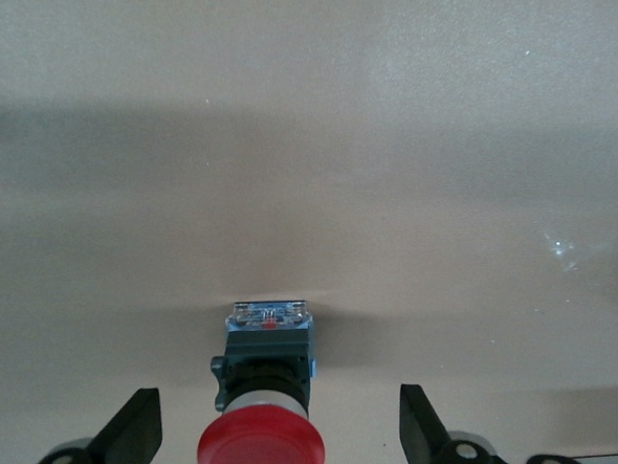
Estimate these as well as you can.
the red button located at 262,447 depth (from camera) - 4.6 inches.
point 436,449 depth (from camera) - 4.3 inches.
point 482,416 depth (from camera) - 8.5 inches.
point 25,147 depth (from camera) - 6.2 inches.
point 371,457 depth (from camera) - 8.7 inches.
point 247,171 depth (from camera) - 6.5 inches.
